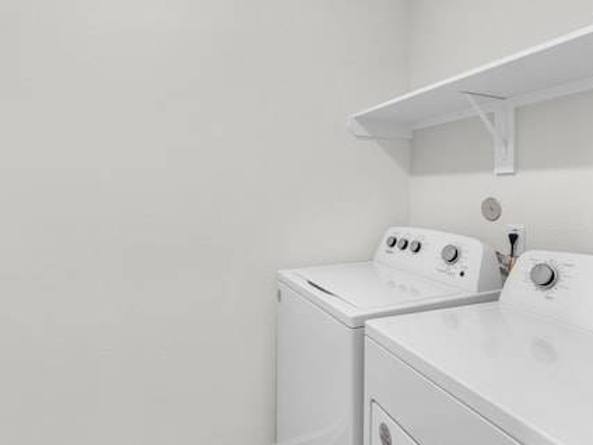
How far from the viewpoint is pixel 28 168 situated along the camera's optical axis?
1386 mm

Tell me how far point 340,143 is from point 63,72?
1123 mm

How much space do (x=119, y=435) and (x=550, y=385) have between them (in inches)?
59.6

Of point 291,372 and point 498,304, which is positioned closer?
point 498,304

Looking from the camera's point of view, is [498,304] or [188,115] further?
[188,115]

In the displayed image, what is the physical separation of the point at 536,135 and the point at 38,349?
6.28 ft

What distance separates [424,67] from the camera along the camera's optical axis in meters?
1.84

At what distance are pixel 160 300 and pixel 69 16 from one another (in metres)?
1.09

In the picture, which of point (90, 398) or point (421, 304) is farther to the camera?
point (90, 398)

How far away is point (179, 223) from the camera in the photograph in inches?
61.9

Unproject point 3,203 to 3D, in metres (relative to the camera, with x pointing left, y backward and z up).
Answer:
(0.98, -1.37, 0.07)

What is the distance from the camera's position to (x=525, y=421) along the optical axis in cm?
56

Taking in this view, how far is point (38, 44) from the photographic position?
54.0 inches

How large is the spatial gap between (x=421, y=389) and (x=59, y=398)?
132 cm

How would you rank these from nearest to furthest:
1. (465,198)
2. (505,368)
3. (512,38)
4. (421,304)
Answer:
1. (505,368)
2. (421,304)
3. (512,38)
4. (465,198)

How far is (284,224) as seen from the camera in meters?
1.72

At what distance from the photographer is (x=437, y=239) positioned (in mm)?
1484

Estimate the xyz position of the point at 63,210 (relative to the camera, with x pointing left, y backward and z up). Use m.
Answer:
(0.83, -1.43, 0.05)

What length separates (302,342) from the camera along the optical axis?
1.37 meters

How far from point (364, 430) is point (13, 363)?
1211 mm

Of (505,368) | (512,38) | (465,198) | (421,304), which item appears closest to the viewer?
(505,368)

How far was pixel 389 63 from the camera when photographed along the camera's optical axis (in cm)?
189

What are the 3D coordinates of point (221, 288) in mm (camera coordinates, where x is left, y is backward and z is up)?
(306, -1643, -276)
